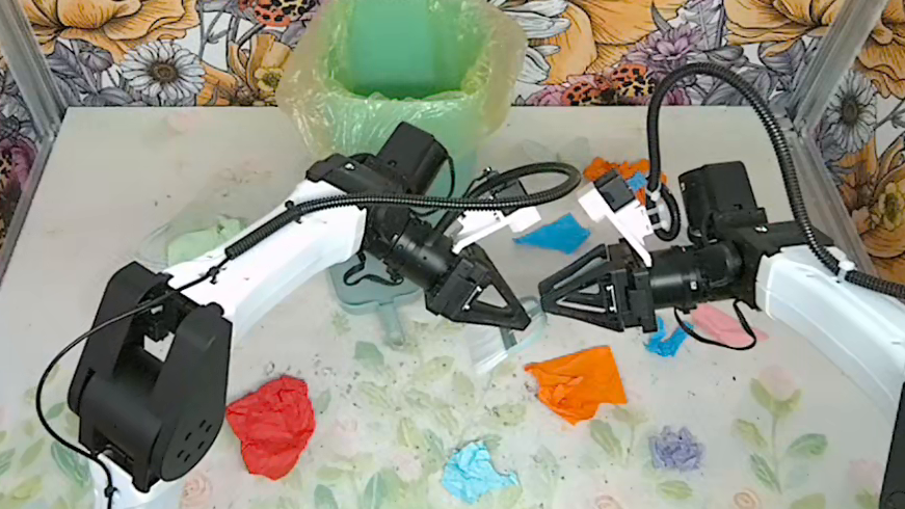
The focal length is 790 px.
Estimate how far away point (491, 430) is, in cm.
91.1
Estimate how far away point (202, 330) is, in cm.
50.6
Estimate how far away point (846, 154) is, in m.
1.189
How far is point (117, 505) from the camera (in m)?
0.562
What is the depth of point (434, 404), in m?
0.930
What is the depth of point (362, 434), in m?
0.903
